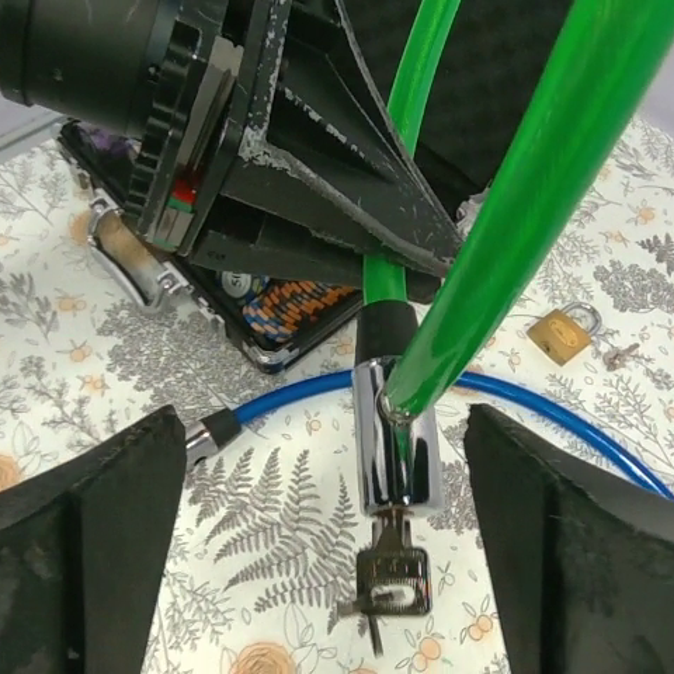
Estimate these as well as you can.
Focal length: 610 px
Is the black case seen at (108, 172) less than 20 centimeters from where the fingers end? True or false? False.
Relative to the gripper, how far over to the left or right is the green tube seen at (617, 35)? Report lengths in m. Right 0.04 meters.
